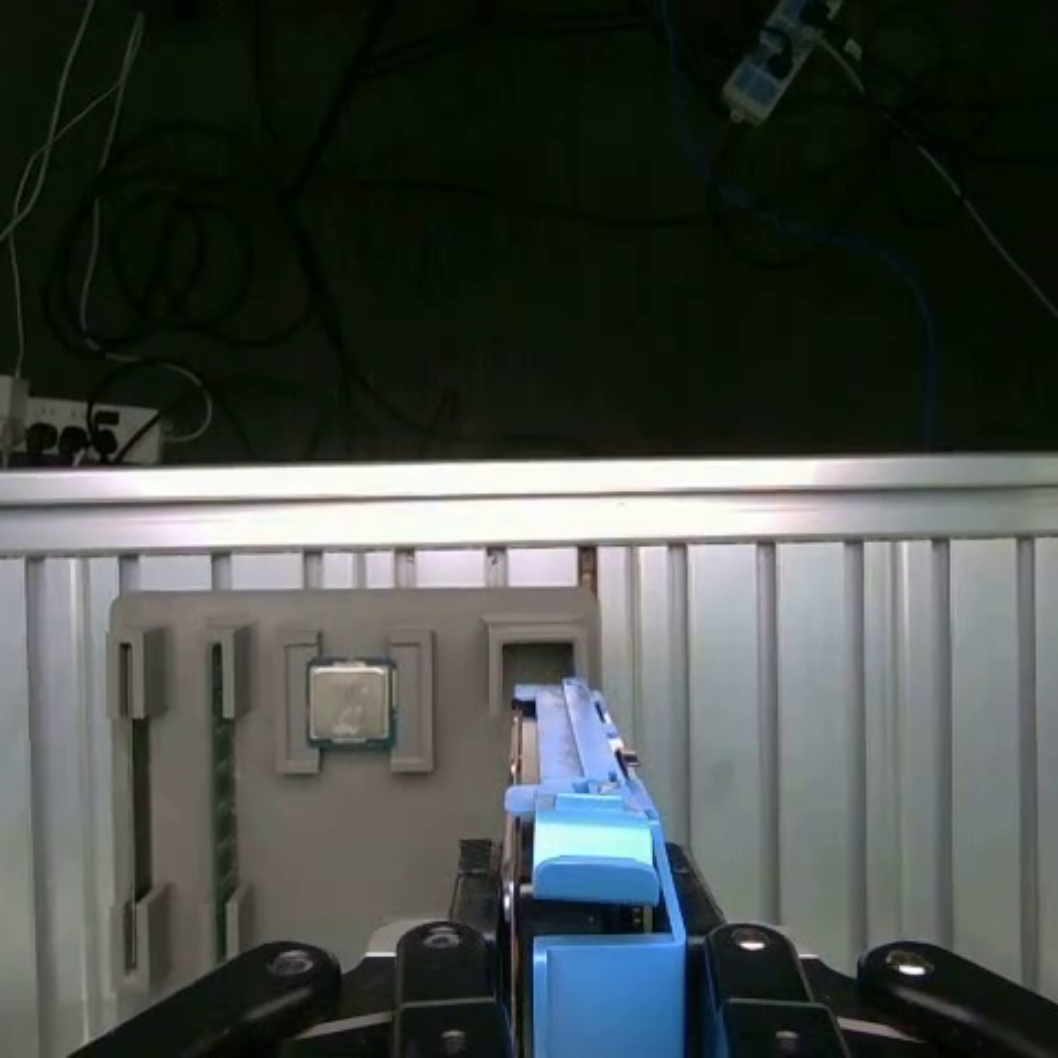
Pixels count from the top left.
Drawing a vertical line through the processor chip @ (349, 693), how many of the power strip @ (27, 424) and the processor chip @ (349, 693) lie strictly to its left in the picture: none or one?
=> one
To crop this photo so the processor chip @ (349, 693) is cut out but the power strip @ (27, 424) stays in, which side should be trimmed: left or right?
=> right
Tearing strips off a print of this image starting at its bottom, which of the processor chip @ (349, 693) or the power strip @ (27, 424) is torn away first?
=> the processor chip
